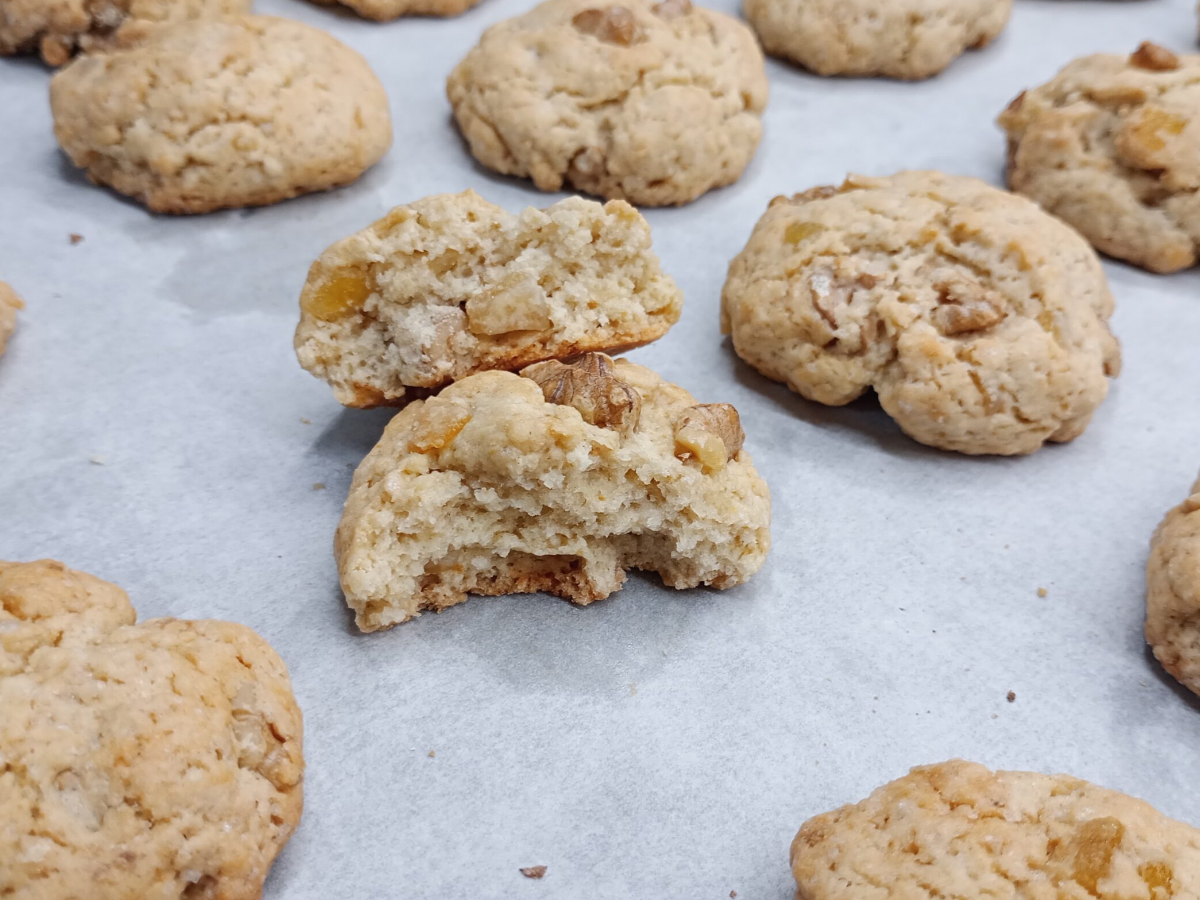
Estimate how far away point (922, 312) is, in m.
0.188
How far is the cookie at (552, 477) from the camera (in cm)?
16.5
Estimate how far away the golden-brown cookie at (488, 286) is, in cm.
18.7
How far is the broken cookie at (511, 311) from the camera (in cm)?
18.7
